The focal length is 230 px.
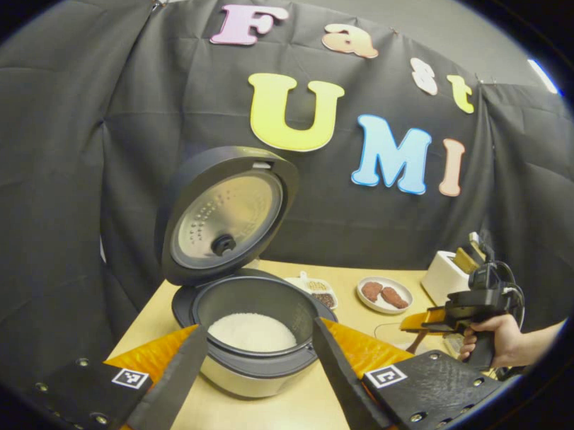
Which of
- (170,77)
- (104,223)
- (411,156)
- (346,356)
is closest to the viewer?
(346,356)

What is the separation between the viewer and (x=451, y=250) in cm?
98.8

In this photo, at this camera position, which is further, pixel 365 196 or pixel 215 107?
pixel 365 196

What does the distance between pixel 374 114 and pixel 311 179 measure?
40.0 cm

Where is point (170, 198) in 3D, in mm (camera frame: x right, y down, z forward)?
(-130, -22, 230)

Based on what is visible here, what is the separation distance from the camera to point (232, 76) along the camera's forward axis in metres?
0.672

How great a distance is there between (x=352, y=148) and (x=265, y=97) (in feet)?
1.262

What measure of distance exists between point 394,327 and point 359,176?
61.2cm

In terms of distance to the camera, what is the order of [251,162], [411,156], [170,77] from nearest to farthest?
[251,162] < [170,77] < [411,156]

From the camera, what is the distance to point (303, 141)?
30.14 inches

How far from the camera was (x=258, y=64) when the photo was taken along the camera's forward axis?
667mm

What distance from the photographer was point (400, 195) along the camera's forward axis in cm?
86.9

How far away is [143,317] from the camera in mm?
409

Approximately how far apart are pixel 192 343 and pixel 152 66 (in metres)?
0.984

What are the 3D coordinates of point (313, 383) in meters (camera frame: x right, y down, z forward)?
(0.067, 0.376, 0.327)

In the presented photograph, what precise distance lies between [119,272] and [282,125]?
983mm

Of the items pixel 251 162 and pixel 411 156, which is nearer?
pixel 251 162

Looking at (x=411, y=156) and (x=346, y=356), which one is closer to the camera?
(x=346, y=356)

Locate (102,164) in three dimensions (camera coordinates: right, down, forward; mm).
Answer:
(-672, -222, 614)

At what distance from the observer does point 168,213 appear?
23.4 cm

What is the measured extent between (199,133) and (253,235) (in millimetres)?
529

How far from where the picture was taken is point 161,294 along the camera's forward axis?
1.703 feet

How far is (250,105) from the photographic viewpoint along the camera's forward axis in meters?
0.719
